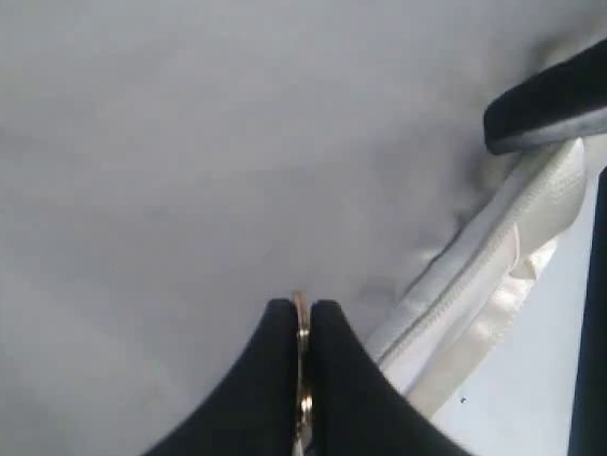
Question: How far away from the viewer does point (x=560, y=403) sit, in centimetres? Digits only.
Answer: 34.9

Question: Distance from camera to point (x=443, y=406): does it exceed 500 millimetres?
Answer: no

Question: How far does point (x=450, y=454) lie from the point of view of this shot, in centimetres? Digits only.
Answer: 6.6

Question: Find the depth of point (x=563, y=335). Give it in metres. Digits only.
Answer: 0.350

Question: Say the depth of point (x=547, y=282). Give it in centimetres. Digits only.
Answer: 34.9

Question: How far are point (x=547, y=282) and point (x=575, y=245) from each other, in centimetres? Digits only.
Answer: 3.2

